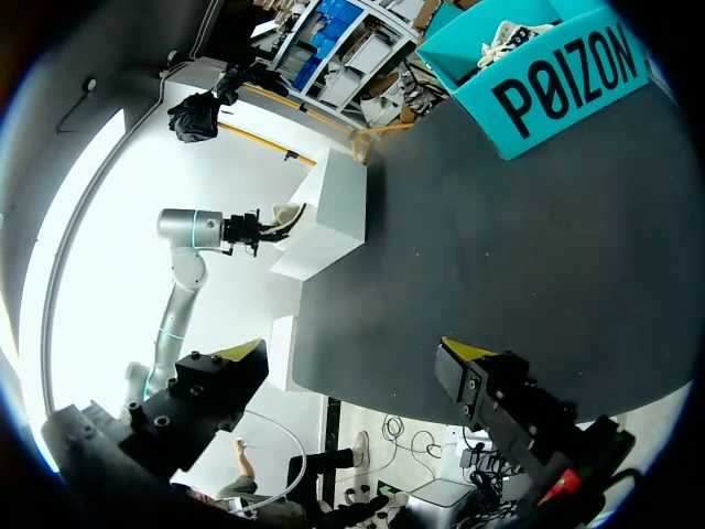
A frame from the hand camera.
Which is the more faraway one, the spot at column 327, row 310 or the spot at column 240, row 309? the spot at column 240, row 309
Given the spot at column 519, row 292 and the spot at column 275, row 322, return the one farther from the camera. the spot at column 275, row 322
How far do you reckon the spot at column 519, row 292 is from the spot at column 240, row 309? A rough figure will do. ~65 in
closer one? the spot at column 367, row 371 / the spot at column 266, row 127 the spot at column 367, row 371
Say whether the spot at column 187, row 247 is located less than 10 in from the camera that shot this. Yes or no? no
Can you estimate how far the spot at column 327, row 310 is from the spot at column 275, row 322? A rough figure will do. ~41 in
